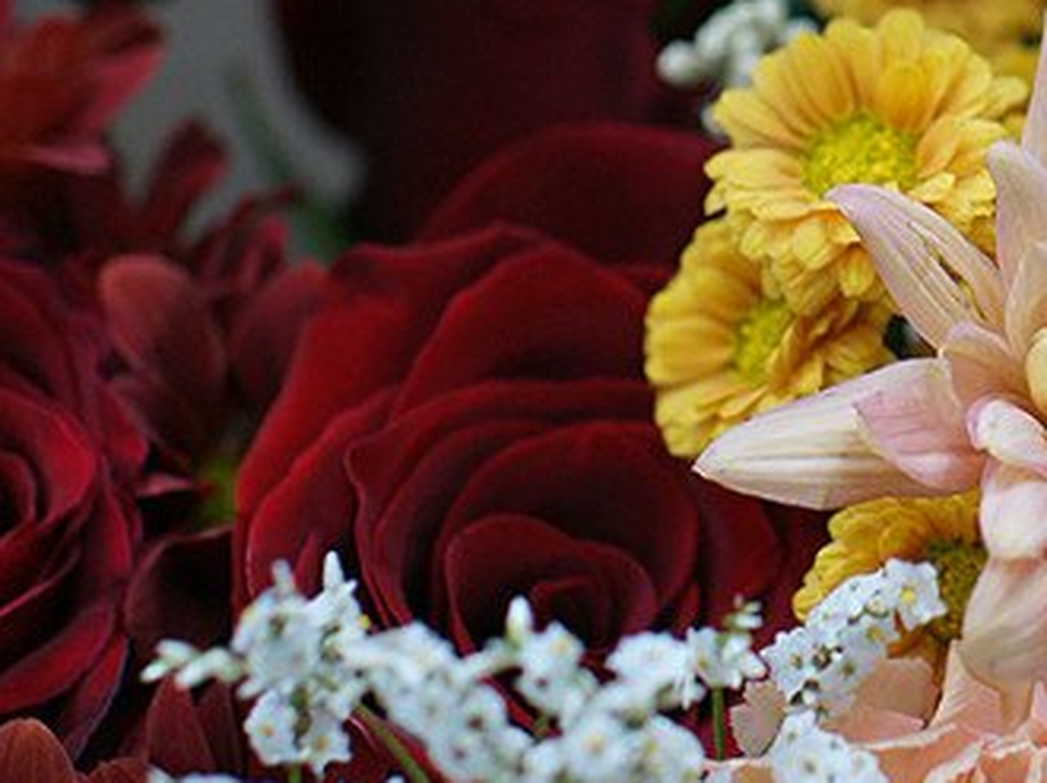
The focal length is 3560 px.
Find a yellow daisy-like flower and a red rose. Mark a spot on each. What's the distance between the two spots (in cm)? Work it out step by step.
Yellow daisy-like flower: pixel (855, 141), depth ≈ 42.7 cm
Red rose: pixel (512, 413), depth ≈ 43.8 cm
Difference in the image plane ≈ 5.4 cm
Depth difference = 43.8 - 42.7 = 1.1 cm
Straight-line distance = √(difference in the image plane² + depth difference²) = √(5.4² + 1.1²) = 5.5 cm
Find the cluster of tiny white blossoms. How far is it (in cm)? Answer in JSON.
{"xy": [832, 689], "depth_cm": 38.3}
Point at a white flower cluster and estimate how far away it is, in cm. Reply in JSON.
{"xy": [448, 730], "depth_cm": 35.8}
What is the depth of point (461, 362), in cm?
44.1
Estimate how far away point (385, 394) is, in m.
0.437
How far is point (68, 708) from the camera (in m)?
0.431
